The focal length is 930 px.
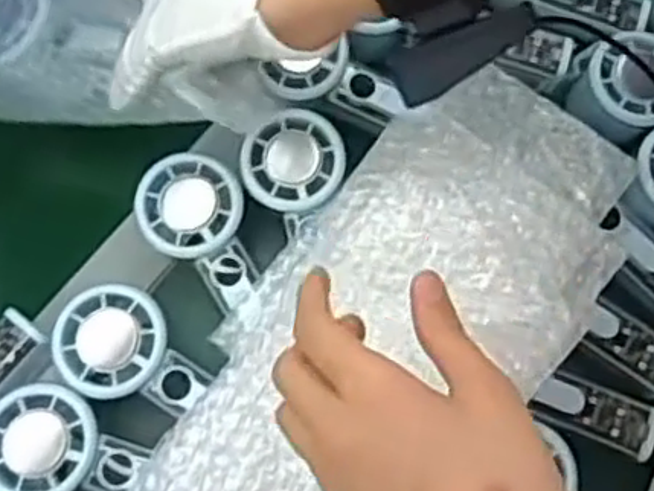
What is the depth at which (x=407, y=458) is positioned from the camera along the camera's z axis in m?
0.32

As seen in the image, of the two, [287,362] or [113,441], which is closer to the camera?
[287,362]

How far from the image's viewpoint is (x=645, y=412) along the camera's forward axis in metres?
0.51

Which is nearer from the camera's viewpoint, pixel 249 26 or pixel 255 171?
pixel 249 26

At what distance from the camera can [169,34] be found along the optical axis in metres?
0.41

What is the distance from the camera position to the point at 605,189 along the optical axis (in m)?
0.49

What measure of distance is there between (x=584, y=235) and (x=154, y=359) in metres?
0.23

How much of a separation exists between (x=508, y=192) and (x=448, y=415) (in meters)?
0.19

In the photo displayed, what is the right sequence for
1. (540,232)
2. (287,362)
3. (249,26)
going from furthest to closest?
(540,232)
(249,26)
(287,362)

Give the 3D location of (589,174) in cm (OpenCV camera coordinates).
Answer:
(14.1, -3.9, 49.5)

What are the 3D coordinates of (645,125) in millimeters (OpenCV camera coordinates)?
(180, -68, 518)

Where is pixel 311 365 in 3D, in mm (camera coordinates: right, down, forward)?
(-5, 42, 345)

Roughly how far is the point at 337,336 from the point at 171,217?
0.20m

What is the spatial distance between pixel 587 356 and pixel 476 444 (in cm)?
22.1

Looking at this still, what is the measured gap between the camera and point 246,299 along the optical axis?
1.681 feet

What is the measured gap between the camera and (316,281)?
368 millimetres

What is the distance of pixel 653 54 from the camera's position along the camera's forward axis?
1.736ft

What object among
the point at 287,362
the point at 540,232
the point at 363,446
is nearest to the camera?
the point at 363,446

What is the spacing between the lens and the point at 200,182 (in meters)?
0.51

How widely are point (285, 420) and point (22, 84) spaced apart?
0.25 metres

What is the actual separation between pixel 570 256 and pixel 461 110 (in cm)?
10.0

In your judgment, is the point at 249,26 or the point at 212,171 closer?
the point at 249,26

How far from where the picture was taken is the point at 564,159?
0.50m
